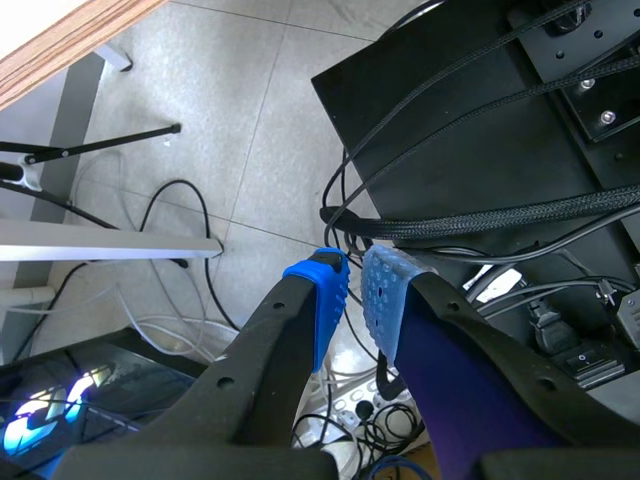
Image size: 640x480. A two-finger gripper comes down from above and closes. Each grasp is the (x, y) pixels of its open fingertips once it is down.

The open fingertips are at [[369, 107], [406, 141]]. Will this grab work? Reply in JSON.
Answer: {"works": true}

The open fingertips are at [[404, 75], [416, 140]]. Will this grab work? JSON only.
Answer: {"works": true}

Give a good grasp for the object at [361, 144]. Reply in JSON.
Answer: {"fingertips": [[400, 93], [423, 120]]}

